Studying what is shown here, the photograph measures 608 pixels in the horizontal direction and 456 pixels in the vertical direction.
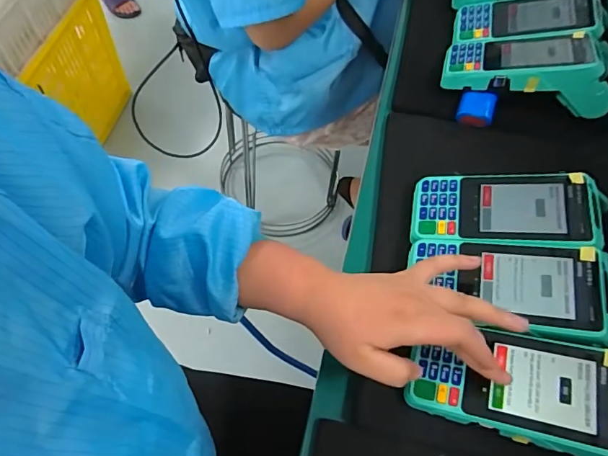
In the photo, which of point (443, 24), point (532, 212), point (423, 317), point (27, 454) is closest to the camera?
point (27, 454)

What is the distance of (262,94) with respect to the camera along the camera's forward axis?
74.2 cm

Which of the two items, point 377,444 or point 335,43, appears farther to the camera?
point 335,43

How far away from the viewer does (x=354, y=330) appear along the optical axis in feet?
1.038

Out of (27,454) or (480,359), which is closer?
(27,454)

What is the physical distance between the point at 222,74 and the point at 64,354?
2.267ft

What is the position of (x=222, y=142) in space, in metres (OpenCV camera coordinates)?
(-0.259, -0.268, 1.388)

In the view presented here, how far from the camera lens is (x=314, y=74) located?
0.713m

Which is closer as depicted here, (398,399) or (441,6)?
(398,399)

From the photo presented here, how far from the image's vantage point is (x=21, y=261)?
181mm

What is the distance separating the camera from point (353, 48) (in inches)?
28.94

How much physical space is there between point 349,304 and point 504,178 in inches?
8.48

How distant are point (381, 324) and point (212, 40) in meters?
0.572

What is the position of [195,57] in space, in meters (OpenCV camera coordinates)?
(-0.202, -0.313, 0.814)

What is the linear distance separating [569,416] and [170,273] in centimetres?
31.0

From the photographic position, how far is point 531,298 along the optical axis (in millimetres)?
370

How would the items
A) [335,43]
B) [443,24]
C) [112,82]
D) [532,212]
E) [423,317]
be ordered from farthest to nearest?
[112,82], [335,43], [443,24], [532,212], [423,317]

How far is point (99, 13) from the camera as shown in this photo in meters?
1.409

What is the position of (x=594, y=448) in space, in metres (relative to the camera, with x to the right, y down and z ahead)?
(0.193, 0.148, 0.310)

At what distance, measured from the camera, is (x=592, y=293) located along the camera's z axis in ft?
1.184

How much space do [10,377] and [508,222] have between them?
39.2 centimetres

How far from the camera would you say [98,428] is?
19.8 centimetres

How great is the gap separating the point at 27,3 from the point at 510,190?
117.7 centimetres
